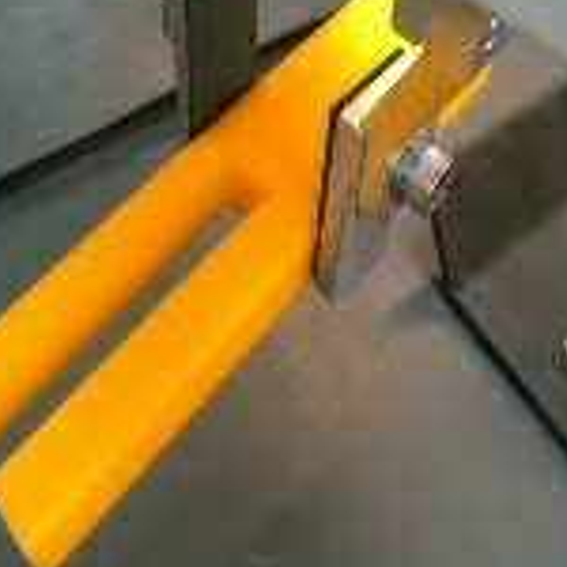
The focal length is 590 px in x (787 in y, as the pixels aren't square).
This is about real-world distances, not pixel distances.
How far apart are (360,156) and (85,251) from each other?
0.06 meters

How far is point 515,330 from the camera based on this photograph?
9.89 inches

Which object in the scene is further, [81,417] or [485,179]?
[485,179]

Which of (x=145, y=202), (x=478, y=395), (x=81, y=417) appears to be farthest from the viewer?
(x=478, y=395)

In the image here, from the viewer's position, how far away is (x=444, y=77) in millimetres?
107

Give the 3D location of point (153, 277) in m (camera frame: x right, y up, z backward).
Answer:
(-0.030, 0.001, -0.135)

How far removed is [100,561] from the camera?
0.20 metres

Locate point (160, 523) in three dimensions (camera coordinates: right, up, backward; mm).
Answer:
(-44, -64, -207)

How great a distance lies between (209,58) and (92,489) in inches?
3.00

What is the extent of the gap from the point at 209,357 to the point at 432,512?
132 millimetres

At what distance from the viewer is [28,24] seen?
0.896 ft

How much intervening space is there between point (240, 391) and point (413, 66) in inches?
5.68

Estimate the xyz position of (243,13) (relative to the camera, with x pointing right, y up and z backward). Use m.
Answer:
(-0.009, 0.047, -0.139)

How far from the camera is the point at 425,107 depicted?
11.5 centimetres

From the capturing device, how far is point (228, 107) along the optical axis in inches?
5.77

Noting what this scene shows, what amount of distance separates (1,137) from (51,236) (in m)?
0.04

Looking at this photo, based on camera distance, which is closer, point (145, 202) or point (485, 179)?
point (145, 202)

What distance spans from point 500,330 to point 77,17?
0.22 metres

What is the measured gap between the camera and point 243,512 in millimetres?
212

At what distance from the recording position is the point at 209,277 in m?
0.12

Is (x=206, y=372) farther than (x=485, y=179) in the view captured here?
No

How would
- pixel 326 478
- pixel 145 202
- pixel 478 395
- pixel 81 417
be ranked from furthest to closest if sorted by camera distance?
1. pixel 478 395
2. pixel 326 478
3. pixel 145 202
4. pixel 81 417

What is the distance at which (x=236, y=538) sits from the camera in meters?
0.21
